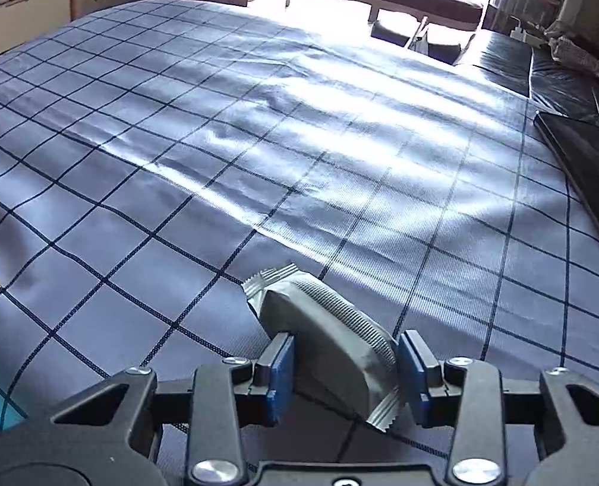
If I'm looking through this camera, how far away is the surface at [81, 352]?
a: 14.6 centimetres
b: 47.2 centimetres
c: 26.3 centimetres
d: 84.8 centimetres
a

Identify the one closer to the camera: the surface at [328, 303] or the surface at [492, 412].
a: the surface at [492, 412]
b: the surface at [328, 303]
a

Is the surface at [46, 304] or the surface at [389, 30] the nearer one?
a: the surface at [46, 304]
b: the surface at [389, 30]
a

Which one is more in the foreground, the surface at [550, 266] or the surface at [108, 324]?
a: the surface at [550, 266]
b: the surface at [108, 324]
b

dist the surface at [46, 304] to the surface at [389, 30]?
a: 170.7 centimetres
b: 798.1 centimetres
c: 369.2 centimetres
a

